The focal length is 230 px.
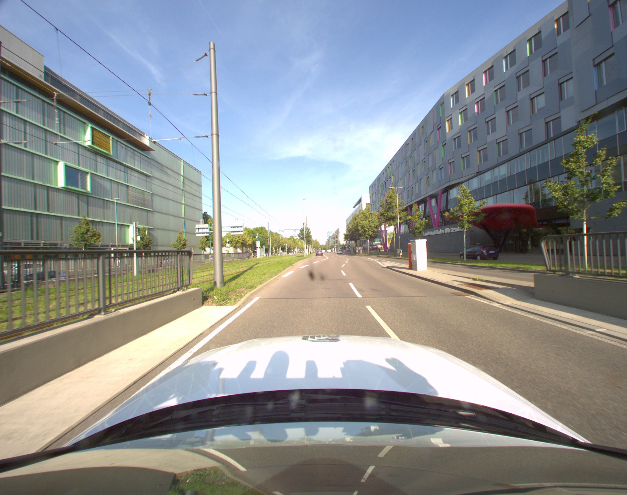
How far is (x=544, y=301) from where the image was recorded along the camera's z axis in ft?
19.6

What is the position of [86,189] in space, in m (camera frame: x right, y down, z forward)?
(-34.19, -8.32, 34.75)

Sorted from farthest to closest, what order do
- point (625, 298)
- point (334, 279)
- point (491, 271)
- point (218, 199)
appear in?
point (491, 271), point (334, 279), point (218, 199), point (625, 298)

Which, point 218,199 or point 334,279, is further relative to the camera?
point 334,279

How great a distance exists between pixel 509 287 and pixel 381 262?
15397mm

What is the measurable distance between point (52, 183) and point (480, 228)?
197 feet

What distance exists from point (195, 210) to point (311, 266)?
58921 millimetres

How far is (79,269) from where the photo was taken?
3399mm

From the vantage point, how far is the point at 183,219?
60218 millimetres

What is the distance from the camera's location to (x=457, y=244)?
39.3 metres

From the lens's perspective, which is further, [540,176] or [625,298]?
[540,176]

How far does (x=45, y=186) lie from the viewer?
2982 cm

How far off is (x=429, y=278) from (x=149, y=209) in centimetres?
5498

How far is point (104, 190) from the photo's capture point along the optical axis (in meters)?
37.8

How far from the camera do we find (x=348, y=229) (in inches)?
3143

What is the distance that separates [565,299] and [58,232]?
47884mm

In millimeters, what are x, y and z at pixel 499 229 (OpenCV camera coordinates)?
(23856, -2225, 30875)

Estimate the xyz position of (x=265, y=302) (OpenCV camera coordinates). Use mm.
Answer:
(-1513, 1604, 6773)

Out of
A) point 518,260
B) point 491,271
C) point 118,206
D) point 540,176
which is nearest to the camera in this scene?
point 491,271

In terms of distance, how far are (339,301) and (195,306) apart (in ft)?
12.6

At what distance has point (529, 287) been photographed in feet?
22.6

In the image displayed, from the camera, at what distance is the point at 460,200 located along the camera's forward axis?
68.4 feet

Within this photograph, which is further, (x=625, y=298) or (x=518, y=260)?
(x=518, y=260)
